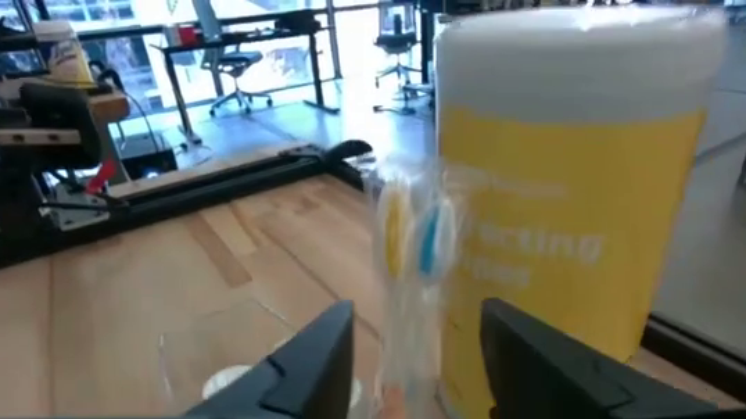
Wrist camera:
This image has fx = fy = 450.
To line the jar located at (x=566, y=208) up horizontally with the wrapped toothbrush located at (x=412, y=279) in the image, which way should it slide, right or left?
left
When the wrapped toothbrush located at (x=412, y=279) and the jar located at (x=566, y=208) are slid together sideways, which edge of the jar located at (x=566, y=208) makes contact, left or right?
left
